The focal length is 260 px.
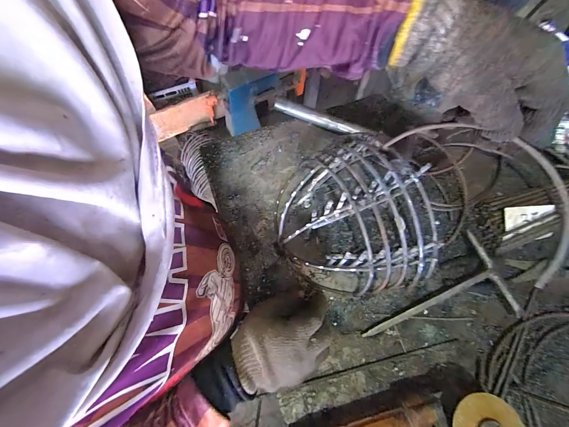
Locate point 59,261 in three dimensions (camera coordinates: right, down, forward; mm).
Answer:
(-124, 26, 145)

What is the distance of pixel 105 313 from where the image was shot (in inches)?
6.72

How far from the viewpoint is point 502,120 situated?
0.231 meters

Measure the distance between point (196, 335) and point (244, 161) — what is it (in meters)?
0.276

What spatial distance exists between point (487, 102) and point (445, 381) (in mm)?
359

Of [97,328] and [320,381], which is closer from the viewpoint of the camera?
[97,328]

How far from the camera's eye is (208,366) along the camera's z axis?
30.7 centimetres

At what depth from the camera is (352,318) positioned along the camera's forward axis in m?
0.383

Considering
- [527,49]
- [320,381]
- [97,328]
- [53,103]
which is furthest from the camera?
[320,381]

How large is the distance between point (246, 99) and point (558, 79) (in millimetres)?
1163

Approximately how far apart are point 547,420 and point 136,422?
509 millimetres

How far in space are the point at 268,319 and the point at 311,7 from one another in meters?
0.329

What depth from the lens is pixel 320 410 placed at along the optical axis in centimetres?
34.5

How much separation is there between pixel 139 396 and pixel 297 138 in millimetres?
397

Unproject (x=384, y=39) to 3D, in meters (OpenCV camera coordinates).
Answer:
(0.088, -0.152, 0.230)

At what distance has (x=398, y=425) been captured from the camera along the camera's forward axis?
0.951ft

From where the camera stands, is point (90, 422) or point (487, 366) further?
point (487, 366)

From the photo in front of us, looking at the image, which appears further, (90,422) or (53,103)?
(90,422)

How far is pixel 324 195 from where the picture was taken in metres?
0.434

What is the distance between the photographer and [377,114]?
0.486m

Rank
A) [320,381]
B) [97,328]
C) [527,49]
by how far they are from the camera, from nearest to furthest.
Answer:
1. [97,328]
2. [527,49]
3. [320,381]

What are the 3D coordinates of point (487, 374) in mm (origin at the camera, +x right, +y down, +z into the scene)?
(282, 223, 366)

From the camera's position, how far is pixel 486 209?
420 millimetres
